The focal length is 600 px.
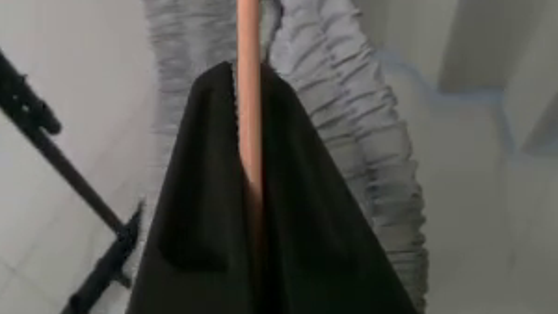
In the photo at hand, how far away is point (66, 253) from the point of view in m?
1.203

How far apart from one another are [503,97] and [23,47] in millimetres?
1100

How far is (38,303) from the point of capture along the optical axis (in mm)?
1162

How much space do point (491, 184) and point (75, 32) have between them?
996 millimetres

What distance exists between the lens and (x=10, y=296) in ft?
3.843

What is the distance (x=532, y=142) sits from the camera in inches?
45.70

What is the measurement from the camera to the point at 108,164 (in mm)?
1274

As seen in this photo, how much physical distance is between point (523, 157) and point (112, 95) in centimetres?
86.1

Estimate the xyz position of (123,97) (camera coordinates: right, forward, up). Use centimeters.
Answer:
(-35.8, 133.9, 13.7)

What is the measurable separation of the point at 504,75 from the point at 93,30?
3.019 feet

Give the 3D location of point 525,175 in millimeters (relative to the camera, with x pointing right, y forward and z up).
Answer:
(452, 1206, -30)

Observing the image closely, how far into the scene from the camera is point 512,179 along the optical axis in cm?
120.4

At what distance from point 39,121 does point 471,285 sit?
78.8 centimetres

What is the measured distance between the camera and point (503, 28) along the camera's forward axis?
1.059m

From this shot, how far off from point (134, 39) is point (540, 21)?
857 mm

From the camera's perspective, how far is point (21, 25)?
1449 mm

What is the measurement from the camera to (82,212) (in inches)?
48.67

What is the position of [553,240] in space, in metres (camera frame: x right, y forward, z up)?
(0.474, 1.152, -0.143)
